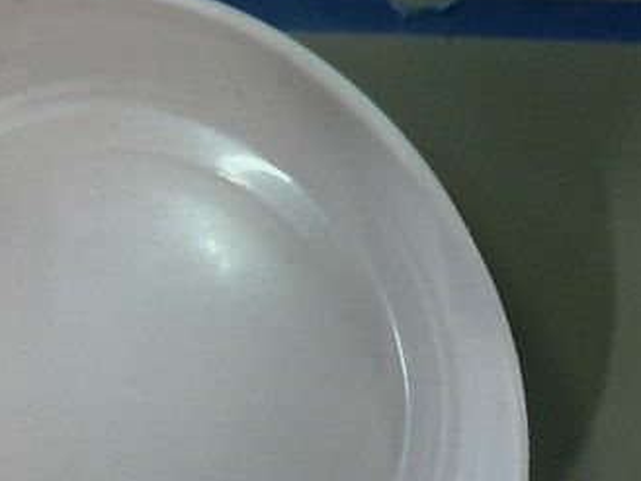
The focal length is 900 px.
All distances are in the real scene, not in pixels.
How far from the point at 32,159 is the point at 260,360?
3.22 inches

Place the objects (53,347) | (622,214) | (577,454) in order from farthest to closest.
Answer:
(53,347), (577,454), (622,214)

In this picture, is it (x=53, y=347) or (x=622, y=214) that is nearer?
(x=622, y=214)

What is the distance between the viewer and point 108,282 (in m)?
0.26

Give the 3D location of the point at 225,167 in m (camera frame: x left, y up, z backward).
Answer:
(0.024, 0.019, -0.238)

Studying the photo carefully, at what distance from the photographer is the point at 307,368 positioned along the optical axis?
0.25 meters

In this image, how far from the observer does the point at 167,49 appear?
0.22 meters

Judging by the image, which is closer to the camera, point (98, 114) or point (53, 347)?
point (98, 114)

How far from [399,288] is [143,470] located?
0.10 meters

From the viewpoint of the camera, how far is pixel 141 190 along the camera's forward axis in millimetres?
249

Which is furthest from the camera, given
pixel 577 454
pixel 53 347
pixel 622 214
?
pixel 53 347

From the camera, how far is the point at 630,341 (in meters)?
0.23

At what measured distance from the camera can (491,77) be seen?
8.96 inches

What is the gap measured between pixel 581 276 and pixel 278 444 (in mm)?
97

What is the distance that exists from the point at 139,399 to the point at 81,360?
0.066ft

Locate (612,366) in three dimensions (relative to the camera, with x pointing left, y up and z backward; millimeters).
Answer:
(-78, -34, -236)

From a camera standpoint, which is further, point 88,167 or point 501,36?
point 88,167

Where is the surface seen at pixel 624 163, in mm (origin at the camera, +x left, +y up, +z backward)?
(-76, 19, -221)

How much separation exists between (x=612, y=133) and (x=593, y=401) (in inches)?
2.87

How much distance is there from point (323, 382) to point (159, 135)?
0.08 metres

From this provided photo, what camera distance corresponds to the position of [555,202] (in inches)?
9.00

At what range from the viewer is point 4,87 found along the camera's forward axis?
235 mm

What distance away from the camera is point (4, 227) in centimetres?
26.1
